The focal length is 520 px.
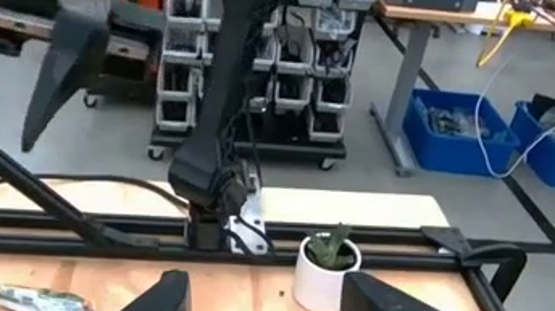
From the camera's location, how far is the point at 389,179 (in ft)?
8.236

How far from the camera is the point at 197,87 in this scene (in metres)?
2.232

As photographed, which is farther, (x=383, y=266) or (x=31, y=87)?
(x=31, y=87)

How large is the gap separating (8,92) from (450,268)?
8.628 ft

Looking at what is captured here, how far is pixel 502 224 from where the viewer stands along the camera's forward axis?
238.2 centimetres

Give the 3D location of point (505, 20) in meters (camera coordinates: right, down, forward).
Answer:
(0.886, -0.525, 2.218)

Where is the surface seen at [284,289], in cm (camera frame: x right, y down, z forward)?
(0.8, 17.7, 68.1)

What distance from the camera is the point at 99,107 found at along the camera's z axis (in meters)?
2.701

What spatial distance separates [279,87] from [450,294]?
173.6 cm

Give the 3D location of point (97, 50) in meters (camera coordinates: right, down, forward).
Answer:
(-0.103, -0.060, 0.293)

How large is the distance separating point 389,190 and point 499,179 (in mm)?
647

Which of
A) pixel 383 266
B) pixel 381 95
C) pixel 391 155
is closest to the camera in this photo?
pixel 383 266

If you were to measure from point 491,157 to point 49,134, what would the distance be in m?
2.141

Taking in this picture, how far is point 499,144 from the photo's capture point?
2.659m

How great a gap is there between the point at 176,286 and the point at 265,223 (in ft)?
2.209

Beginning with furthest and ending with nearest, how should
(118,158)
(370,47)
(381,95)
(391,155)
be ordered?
(370,47) → (381,95) → (391,155) → (118,158)

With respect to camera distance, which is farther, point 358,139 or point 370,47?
point 370,47

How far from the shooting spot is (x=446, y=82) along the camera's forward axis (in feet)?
11.499

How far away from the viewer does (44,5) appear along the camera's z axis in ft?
0.968

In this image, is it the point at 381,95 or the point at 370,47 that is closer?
the point at 381,95

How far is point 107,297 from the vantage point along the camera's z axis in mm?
622

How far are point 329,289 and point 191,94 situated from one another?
1.706 meters

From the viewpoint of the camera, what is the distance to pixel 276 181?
2.348 meters
